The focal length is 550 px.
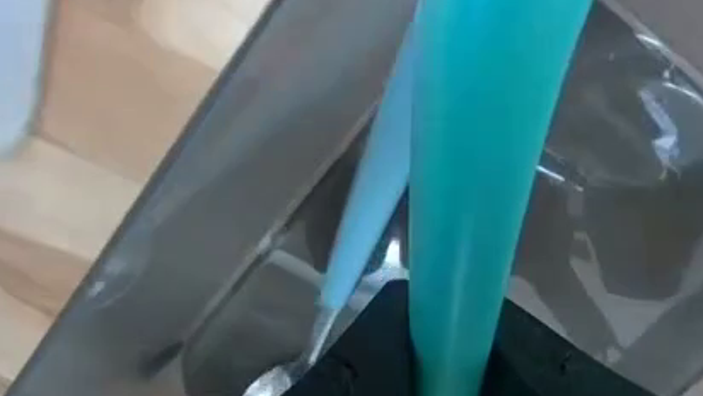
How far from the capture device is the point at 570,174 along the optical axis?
0.150 meters

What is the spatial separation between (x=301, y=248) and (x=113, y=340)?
0.250ft

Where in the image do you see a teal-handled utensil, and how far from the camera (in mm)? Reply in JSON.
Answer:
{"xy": [490, 135], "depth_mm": 60}

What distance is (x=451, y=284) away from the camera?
72 mm

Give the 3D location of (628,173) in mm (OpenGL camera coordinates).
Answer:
(76, 7, -147)

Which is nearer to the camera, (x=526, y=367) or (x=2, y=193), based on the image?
(x=526, y=367)

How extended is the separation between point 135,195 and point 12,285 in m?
0.059

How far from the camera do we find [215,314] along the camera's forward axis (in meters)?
0.182

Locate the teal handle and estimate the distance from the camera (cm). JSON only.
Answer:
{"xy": [441, 366], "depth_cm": 8.0}

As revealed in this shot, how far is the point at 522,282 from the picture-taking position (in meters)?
0.158

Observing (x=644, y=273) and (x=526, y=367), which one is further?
(x=644, y=273)

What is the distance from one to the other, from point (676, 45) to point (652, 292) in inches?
2.67

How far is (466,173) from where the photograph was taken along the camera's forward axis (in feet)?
0.206

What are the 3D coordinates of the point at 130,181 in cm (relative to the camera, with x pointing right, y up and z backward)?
(-7.0, 0.5, -18.4)

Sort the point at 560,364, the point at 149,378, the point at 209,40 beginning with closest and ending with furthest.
the point at 560,364 < the point at 209,40 < the point at 149,378

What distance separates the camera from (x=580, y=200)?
15.1cm

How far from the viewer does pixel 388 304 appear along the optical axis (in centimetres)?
9.1

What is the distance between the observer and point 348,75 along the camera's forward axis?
0.529ft

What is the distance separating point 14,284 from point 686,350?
21.9cm
